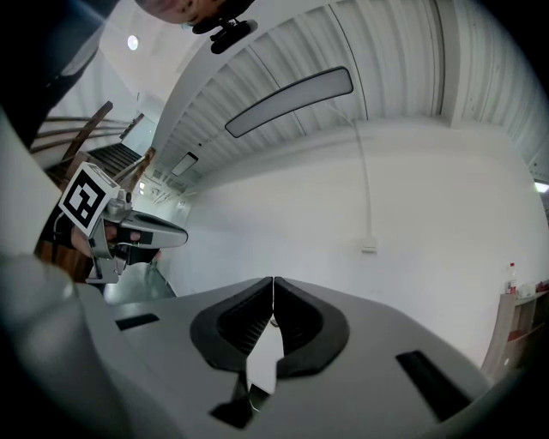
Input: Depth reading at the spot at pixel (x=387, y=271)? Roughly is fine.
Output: Around 0.6 m.
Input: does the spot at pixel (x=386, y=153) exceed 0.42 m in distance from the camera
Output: Yes.
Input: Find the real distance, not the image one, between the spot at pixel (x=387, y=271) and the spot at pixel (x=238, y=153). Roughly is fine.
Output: Around 2.3 m.
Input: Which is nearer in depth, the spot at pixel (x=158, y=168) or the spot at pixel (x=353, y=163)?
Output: The spot at pixel (x=353, y=163).
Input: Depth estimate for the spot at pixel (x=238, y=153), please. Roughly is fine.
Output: Around 2.0 m.
